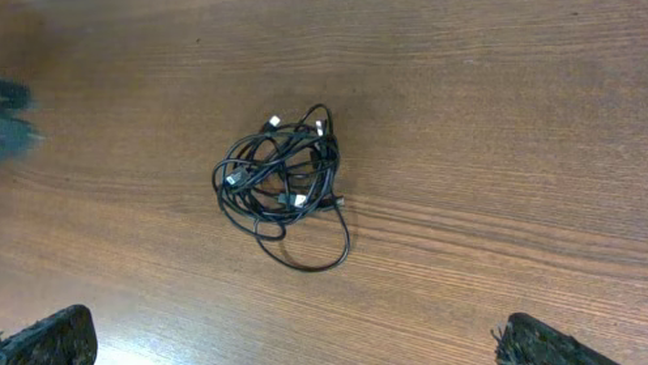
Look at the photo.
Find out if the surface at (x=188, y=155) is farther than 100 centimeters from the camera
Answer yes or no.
No.
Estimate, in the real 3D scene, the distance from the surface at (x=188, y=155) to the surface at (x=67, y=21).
Around 41.3 centimeters.
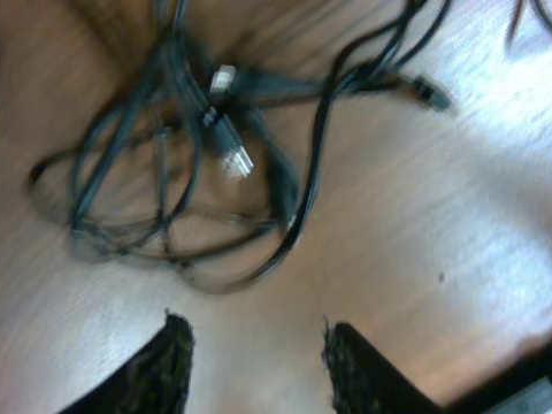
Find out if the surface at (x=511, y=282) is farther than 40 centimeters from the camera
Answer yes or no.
No.
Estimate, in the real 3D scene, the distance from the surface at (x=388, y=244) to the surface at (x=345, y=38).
Around 12.3 centimeters.
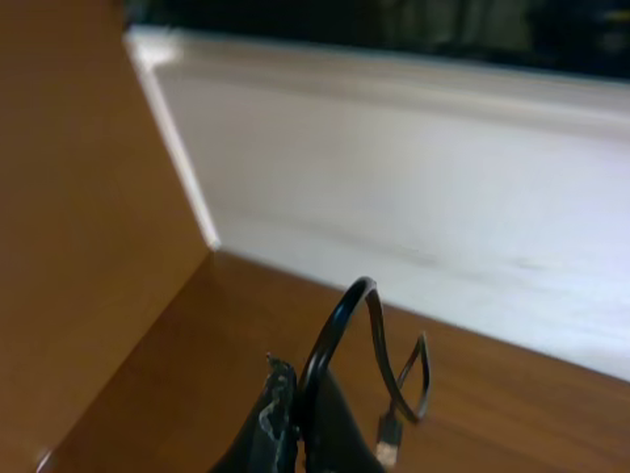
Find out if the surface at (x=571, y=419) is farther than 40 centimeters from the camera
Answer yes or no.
Yes.
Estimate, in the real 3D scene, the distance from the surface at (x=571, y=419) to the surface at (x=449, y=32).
Around 51.2 centimeters.
